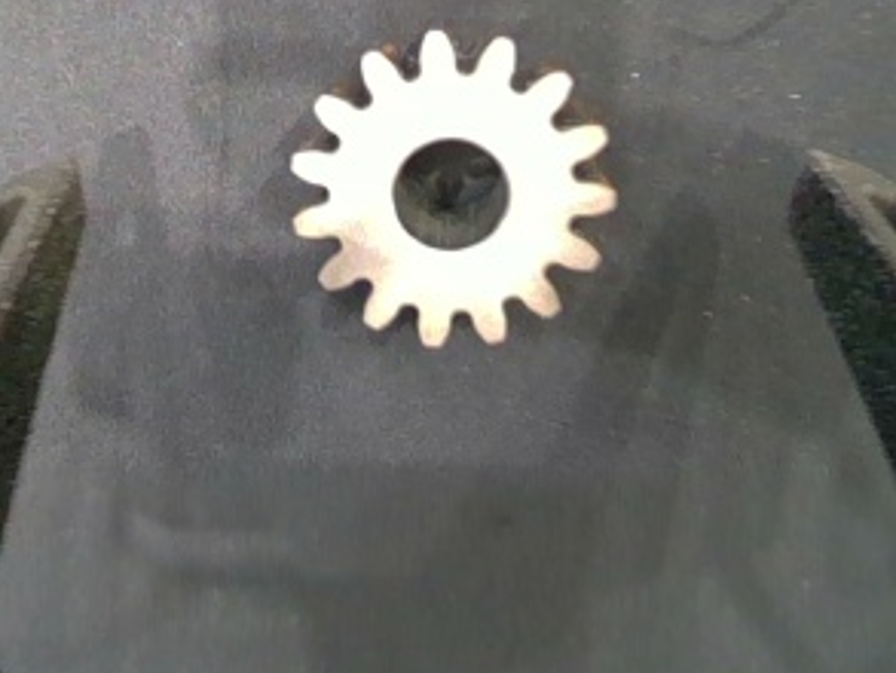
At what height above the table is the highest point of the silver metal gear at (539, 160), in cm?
2.4 cm
